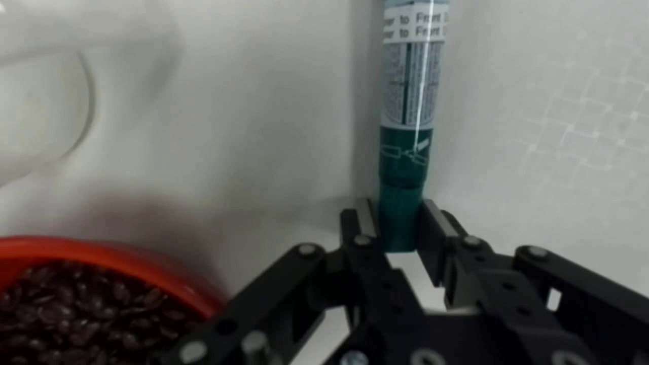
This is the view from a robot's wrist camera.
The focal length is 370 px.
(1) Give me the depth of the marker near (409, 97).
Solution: 5.2 inches
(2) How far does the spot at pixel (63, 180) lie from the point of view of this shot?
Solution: 6.4 inches
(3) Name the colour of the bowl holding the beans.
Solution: Red or reddish-orange
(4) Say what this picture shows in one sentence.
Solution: A black gripper is at the end of a green-capped, marker-like tube above a white surface, with a red bowl of dark beans nearby.
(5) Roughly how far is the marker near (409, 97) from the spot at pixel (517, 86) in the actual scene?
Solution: 2.1 inches
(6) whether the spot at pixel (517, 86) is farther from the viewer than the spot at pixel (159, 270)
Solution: yes
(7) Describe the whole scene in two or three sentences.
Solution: A black mechanical gripper reaches in from the bottom, with its fingers on either side of the green end of a labelled, marker-like tube. A red bowl full of dark, shiny beans sits in the lower left, and a pale, rounded object is at the upper left. The background is a whitish surface with a faint net-like pattern on the right.
